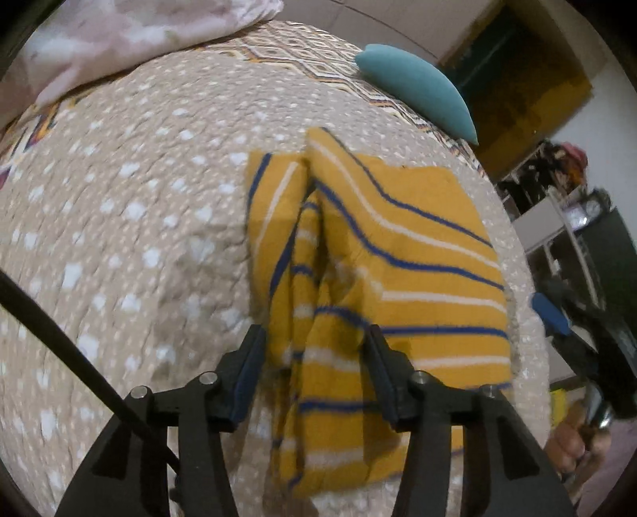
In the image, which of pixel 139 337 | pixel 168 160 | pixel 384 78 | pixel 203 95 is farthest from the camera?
pixel 384 78

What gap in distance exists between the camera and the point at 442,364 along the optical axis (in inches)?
4.61

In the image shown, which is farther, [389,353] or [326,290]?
[326,290]

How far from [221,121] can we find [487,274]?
0.275m

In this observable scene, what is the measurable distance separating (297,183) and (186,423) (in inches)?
5.70

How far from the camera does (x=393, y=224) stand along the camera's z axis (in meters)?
0.132

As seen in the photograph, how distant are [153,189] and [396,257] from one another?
0.168 meters

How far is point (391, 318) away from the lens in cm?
11.7

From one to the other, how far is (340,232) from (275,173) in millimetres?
78

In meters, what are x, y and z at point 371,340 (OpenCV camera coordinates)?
(0.023, 0.030, 0.096)

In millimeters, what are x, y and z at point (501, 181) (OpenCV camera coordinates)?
(1757, -812, 1740)

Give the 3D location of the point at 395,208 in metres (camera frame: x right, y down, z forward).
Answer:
(0.049, -0.035, 0.142)

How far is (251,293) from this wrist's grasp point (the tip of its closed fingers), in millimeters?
45

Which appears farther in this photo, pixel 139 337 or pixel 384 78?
pixel 384 78

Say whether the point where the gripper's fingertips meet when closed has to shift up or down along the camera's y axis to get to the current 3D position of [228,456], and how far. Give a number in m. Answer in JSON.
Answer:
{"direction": "down", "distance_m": 0.065}

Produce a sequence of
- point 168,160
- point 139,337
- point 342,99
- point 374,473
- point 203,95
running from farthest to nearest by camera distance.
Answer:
point 342,99, point 203,95, point 168,160, point 139,337, point 374,473

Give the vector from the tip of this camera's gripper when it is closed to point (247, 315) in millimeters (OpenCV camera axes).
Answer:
(-39, -6, 5)

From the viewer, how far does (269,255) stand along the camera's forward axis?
0.132 metres

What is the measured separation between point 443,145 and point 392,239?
53.4 centimetres

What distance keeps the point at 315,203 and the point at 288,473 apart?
139 mm

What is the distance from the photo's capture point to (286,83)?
0.974 ft

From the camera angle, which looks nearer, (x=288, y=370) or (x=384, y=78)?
(x=288, y=370)

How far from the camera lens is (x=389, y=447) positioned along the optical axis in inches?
3.31

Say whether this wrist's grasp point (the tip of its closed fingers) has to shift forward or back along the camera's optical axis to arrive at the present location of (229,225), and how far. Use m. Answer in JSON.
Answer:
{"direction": "forward", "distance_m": 0.026}

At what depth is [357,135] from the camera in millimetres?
291

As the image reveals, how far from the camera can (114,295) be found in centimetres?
10.4

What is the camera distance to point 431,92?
471 mm
